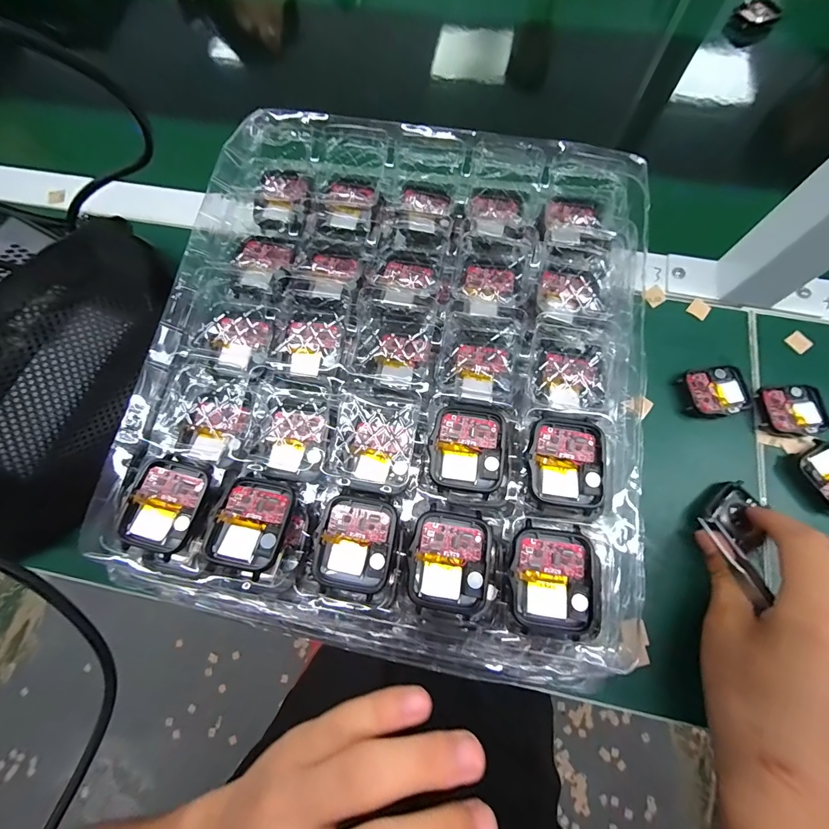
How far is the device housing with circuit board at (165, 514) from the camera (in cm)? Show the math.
Edge pixels: (177, 463), (150, 551)
Real span ≈ 4.7 cm
Span in pixels = √((177 − 150)² + (551 − 463)²) = 92 px
Focal length ≈ 370 px
Distance from the camera = focal length × real span / span in pixels = 370 × 4.7 / 92 = 18.9 cm
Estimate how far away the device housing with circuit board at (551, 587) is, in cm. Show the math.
Edge pixels: (549, 530), (549, 632)
Real span ≈ 4.7 cm
Span in pixels = 632 − 530 = 102 px
Distance from the camera = focal length × real span / span in pixels = 370 × 4.7 / 102 = 17.0 cm
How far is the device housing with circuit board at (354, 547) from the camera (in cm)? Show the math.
Edge pixels: (366, 499), (346, 592)
Real span ≈ 4.8 cm
Span in pixels = √((366 − 346)² + (592 − 499)²) = 95 px
Distance from the camera = focal length × real span / span in pixels = 370 × 4.8 / 95 = 18.7 cm
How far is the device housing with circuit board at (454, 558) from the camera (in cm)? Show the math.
Edge pixels: (450, 514), (450, 612)
Real span ≈ 4.7 cm
Span in pixels = 612 − 514 = 98 px
Distance from the camera = focal length × real span / span in pixels = 370 × 4.7 / 98 = 17.7 cm
